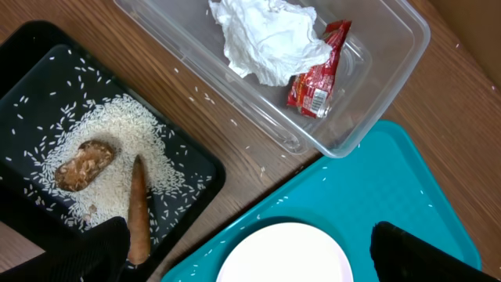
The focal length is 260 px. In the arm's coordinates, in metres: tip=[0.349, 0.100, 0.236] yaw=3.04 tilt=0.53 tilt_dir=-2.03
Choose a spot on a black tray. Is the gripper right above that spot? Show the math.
Black tray: at (34, 77)
Spot straight below the gripper: (213, 174)
Offset right in the image ≈ -0.208 m
Offset up in the image ≈ 0.112 m
Image right, in the arm's axes = (cos(yaw), sin(yaw)) = (cos(3.04), sin(3.04)) = (-0.995, 0.101)
Image up, in the arm's axes = (-sin(yaw), cos(yaw)) = (-0.101, -0.995)
Move = offset right * image right + offset up * image up = -0.208 * (-0.995, 0.101) + 0.112 * (-0.101, -0.995) = (0.196, -0.132) m
Target = tip + move = (0.349, 0.100) + (0.196, -0.132) = (0.545, -0.032) m
Distance to move = sqrt(0.196^2 + (-0.132)^2) = 0.236 m
Lined up (within 0.02 m)? 0.236 >= 0.02, so no
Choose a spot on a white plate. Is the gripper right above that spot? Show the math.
White plate: at (290, 253)
Spot straight below the gripper: (213, 174)
Offset right in the image ≈ 0.103 m
Offset up in the image ≈ -0.106 m
Image right, in the arm's axes = (cos(yaw), sin(yaw)) = (cos(3.04), sin(3.04)) = (-0.995, 0.101)
Image up, in the arm's axes = (-sin(yaw), cos(yaw)) = (-0.101, -0.995)
Move = offset right * image right + offset up * image up = 0.103 * (-0.995, 0.101) + (-0.106) * (-0.101, -0.995) = (-0.092, 0.116) m
Target = tip + move = (0.349, 0.100) + (-0.092, 0.116) = (0.257, 0.216) m
Distance to move = sqrt((-0.092)^2 + 0.116^2) = 0.148 m
Lined up (within 0.02 m)? 0.148 >= 0.02, so no
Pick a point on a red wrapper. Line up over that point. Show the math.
Red wrapper: at (310, 92)
Spot straight below the gripper: (213, 174)
Offset right in the image ≈ 0.123 m
Offset up in the image ≈ 0.108 m
Image right, in the arm's axes = (cos(yaw), sin(yaw)) = (cos(3.04), sin(3.04)) = (-0.995, 0.101)
Image up, in the arm's axes = (-sin(yaw), cos(yaw)) = (-0.101, -0.995)
Move = offset right * image right + offset up * image up = 0.123 * (-0.995, 0.101) + 0.108 * (-0.101, -0.995) = (-0.133, -0.095) m
Target = tip + move = (0.349, 0.100) + (-0.133, -0.095) = (0.216, 0.005) m
Distance to move = sqrt((-0.133)^2 + (-0.095)^2) = 0.163 m
Lined up before the move (within 0.02 m)? 0.163 >= 0.02, so no
